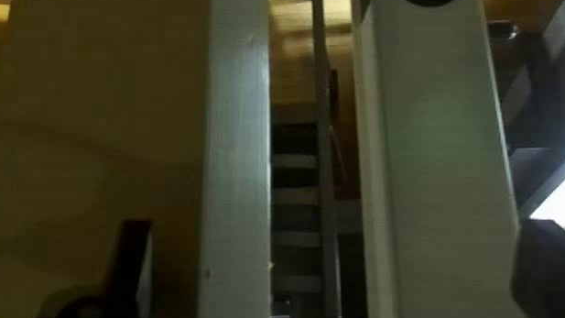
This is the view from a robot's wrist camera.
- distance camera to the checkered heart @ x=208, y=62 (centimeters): not visible
- the door stile @ x=439, y=143 → the point at x=151, y=196 length (centimeters): 48
- the point at x=484, y=120 ↔ the point at x=407, y=245 distance (centimeters): 14
